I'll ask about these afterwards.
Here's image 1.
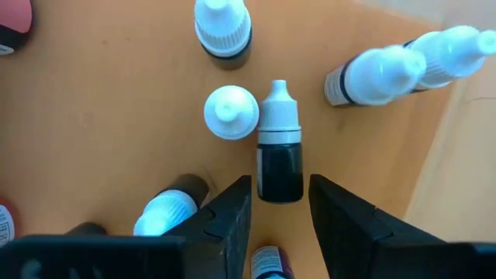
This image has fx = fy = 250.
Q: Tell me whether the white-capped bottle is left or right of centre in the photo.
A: right
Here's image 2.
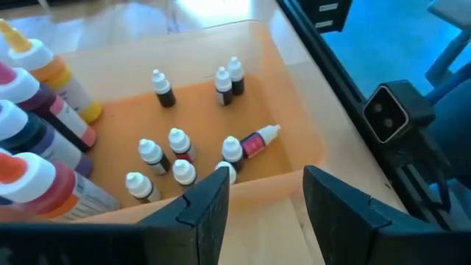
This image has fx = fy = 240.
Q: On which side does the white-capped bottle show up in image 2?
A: left
